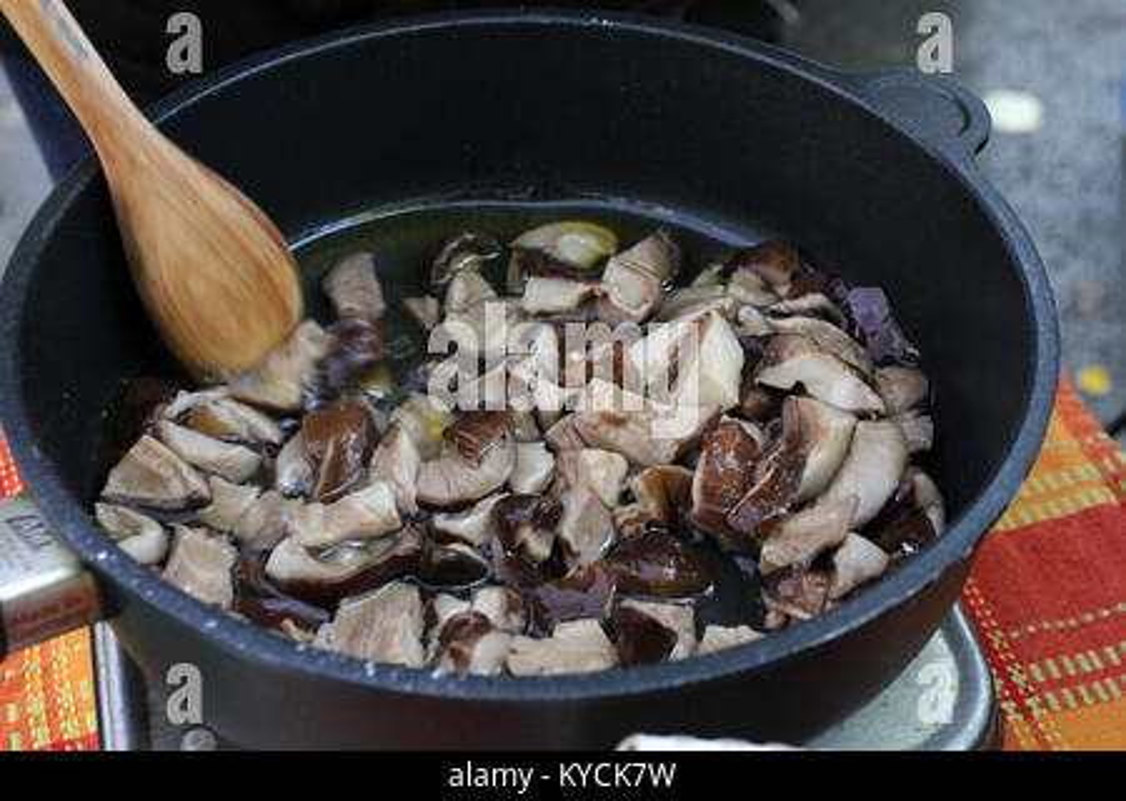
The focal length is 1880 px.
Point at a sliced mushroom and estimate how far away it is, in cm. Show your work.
Location: (341, 566)
Endpoints: (268, 576), (421, 554)
Size in pixels = √((421 − 268)² + (576 − 554)²) = 155 px
Real size ≈ 4.3 cm
Distance from the camera = focal length × real size / size in pixels = 1880 × 4.3 / 155 = 52.2 cm
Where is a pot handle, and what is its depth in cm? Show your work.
Location: (927, 108)
Endpoints: (844, 73), (987, 136)
Size in pixels = √((987 − 844)² + (136 − 73)²) = 156 px
Real size ≈ 4.9 cm
Distance from the camera = focal length × real size / size in pixels = 1880 × 4.9 / 156 = 59.1 cm
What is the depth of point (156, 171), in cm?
55.2
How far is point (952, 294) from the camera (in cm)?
58.7
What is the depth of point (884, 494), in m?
0.547
